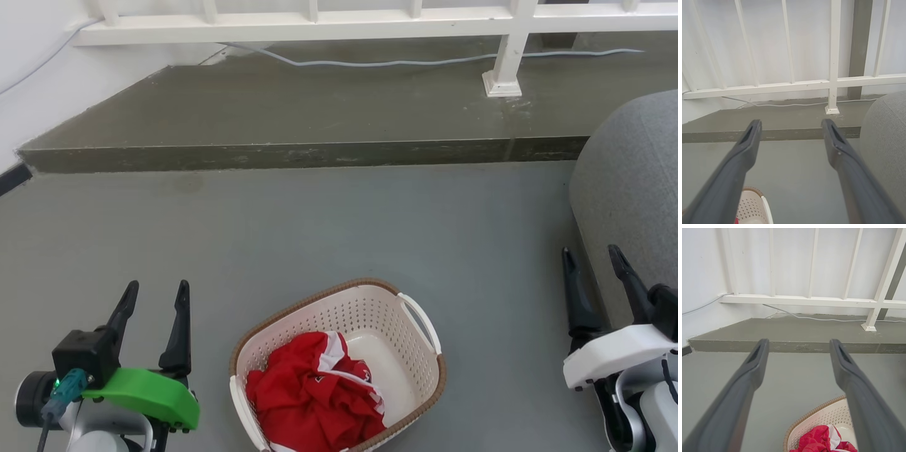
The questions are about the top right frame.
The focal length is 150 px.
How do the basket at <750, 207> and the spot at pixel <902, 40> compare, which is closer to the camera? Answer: the basket at <750, 207>
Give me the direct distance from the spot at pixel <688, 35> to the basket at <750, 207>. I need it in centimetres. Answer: 88.6 cm
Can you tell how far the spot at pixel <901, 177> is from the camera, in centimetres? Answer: 32.1 cm
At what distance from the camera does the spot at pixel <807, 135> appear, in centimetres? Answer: 78.2 cm
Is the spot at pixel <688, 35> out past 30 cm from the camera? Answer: yes
